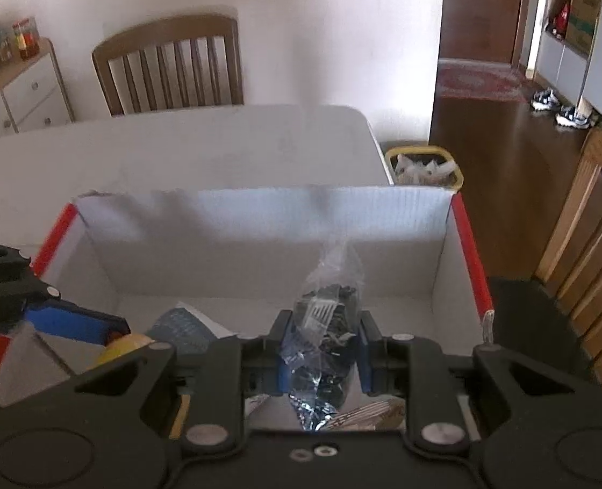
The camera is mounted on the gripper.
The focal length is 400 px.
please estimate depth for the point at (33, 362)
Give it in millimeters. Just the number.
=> 211
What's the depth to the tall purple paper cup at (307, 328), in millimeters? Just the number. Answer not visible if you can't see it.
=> not visible
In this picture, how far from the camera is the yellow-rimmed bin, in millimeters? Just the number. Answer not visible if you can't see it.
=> 1282
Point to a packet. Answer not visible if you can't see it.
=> (185, 326)
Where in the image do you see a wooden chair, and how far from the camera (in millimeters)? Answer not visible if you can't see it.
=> (173, 63), 1124 millimeters
